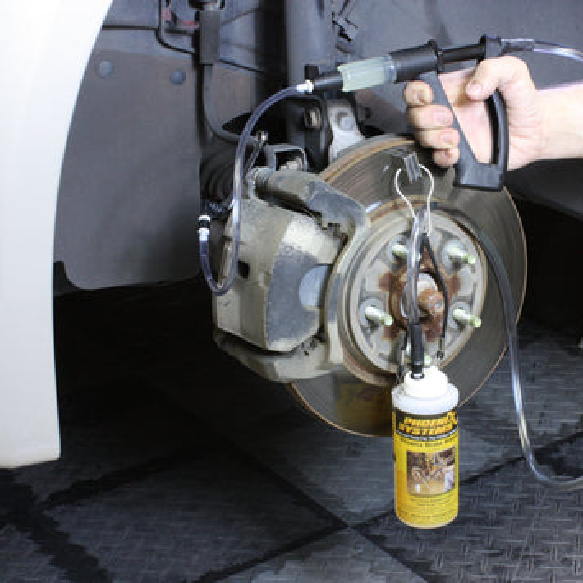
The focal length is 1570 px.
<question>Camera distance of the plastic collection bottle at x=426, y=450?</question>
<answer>1.43 meters.</answer>
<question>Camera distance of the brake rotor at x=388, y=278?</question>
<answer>1.45 meters.</answer>
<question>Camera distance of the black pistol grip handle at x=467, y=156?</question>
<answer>1.43 meters.</answer>
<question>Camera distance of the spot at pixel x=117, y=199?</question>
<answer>1.45 meters.</answer>
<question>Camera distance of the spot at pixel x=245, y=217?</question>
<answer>1.36 meters.</answer>
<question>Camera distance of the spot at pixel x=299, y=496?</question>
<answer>1.64 meters.</answer>
